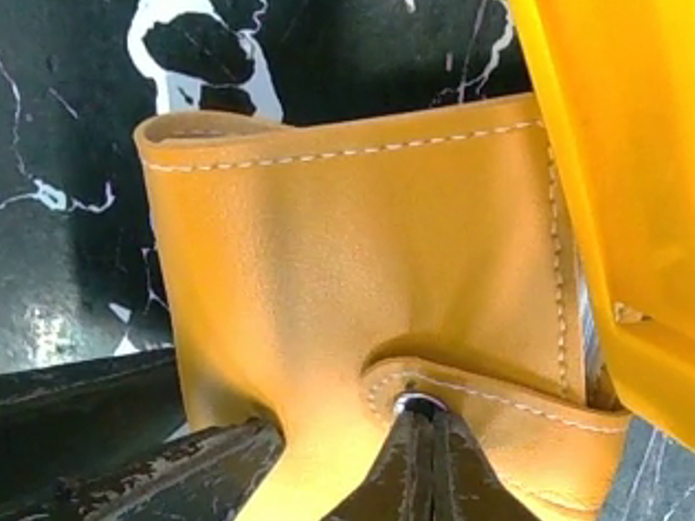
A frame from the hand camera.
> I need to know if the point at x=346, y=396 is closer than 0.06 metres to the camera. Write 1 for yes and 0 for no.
0
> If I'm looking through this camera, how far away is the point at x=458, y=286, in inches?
5.3
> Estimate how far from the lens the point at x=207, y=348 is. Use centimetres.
15.3
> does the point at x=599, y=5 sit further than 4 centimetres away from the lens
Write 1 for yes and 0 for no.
1
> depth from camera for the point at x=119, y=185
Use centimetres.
15.8
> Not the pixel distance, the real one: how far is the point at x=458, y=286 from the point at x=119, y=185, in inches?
2.5
